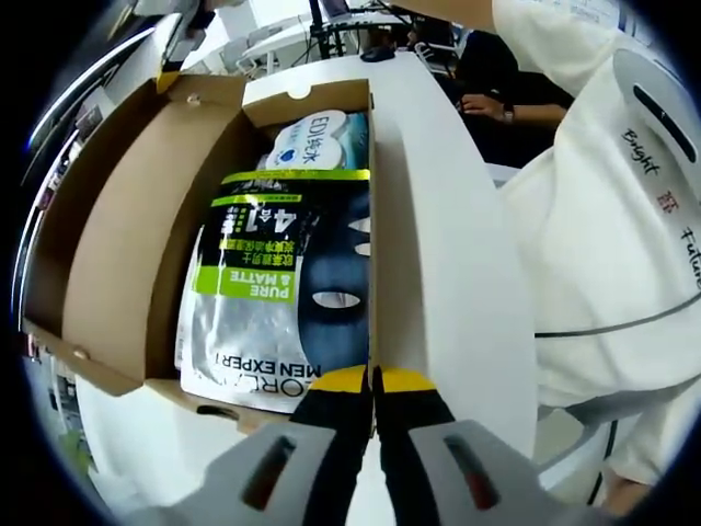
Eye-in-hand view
Prompt: What distance separates the blue-and-white EDI pack @ (318, 138) from the camera in cm? Round it.
Response: Around 18 centimeters

Prompt: What's the depth to point (213, 398) in cm? Round it.
Response: Around 10 centimeters

Prompt: Point (382, 152) vs point (175, 233): how much deeper into the scene is the first in cm? Round it.
Response: Around 13 centimeters

Prompt: Do you think point (228, 198) or point (445, 106) is closer to the camera?
Response: Point (228, 198)

Prompt: Estimate depth: point (198, 115). [cm] Round it.
Response: Around 15 centimeters

